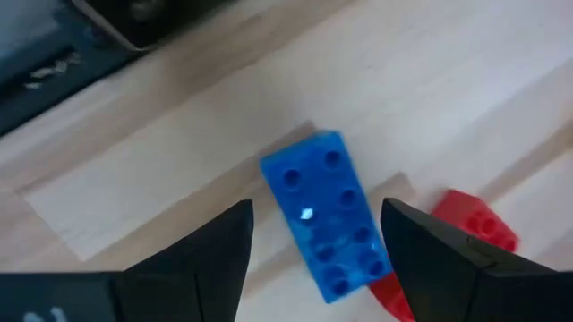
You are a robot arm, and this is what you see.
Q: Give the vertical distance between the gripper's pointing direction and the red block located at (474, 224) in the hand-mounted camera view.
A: 1.2 cm down
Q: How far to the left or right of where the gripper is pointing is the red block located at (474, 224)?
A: 6.9 cm to the right
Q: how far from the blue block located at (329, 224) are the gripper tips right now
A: about 0.6 cm
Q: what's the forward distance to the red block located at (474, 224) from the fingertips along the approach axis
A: about 1.0 cm
